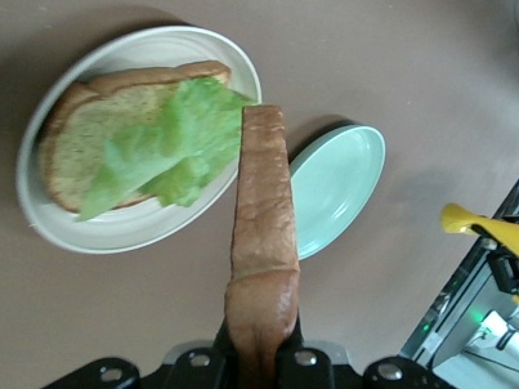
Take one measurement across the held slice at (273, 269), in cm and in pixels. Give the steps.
Actual size: about 1.8 cm
Edge pixels: (231, 268), (299, 271)
Apparent size = sqrt((299 - 231)^2 + (271 - 268)^2) = 68 px
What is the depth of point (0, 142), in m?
0.321
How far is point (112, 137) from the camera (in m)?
0.333
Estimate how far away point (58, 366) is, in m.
0.470
